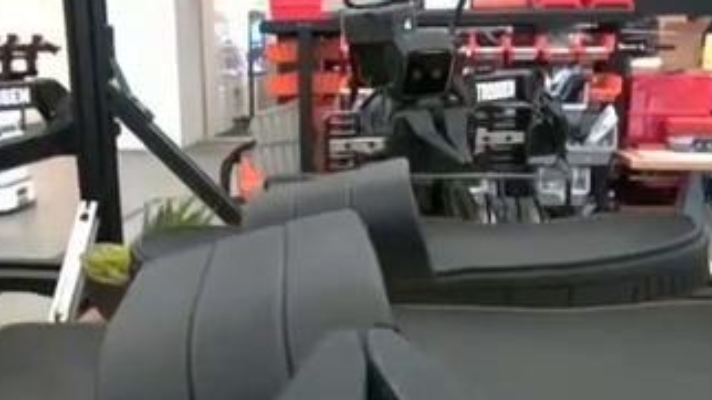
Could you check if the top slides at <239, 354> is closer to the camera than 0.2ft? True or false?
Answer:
False.
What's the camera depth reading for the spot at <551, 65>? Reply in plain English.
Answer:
Depth: 7.1ft.
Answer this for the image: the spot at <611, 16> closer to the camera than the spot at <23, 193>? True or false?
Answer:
True.
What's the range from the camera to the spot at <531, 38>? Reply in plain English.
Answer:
It's 7.2ft away.
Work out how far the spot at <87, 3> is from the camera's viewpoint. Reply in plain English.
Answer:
2.3ft or so.
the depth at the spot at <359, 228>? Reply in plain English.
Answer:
It's about 0.7ft away.
